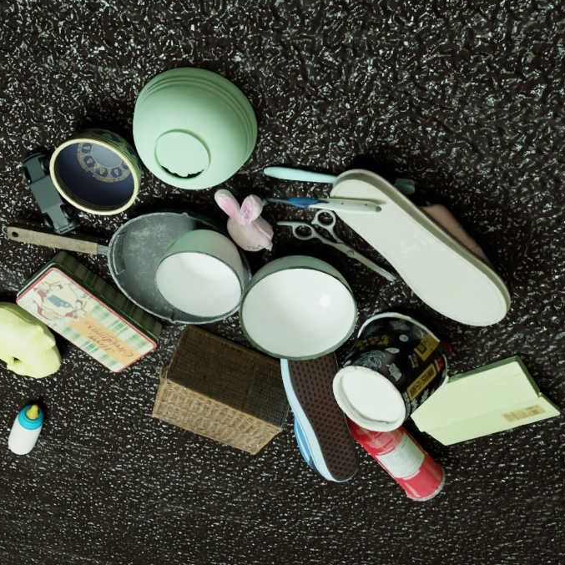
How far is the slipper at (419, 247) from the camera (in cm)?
92.3
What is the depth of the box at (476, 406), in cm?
112.0
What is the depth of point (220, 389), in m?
1.11
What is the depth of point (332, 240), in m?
0.99
